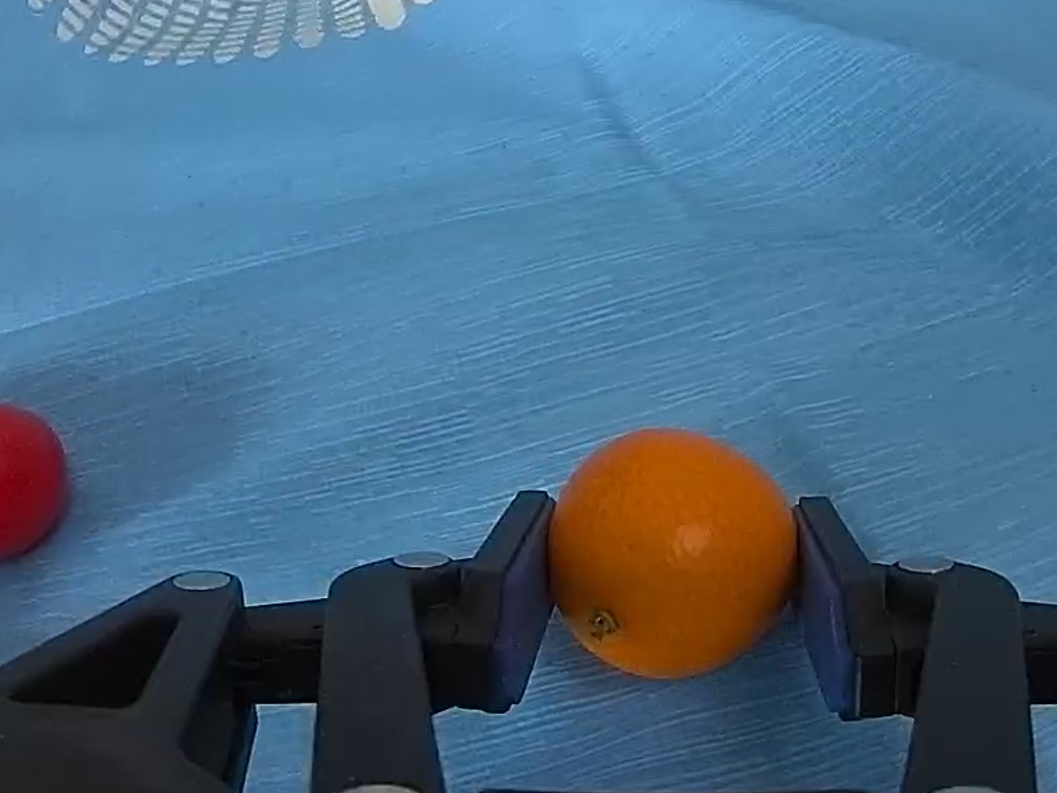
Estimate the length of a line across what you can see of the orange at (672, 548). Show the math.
Physical size: about 3.3 cm
Edge pixels: (672, 429), (672, 679)
Size in the image = 679 - 429 = 250 px
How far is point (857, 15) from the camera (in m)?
0.31
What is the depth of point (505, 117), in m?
0.26
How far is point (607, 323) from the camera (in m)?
0.20
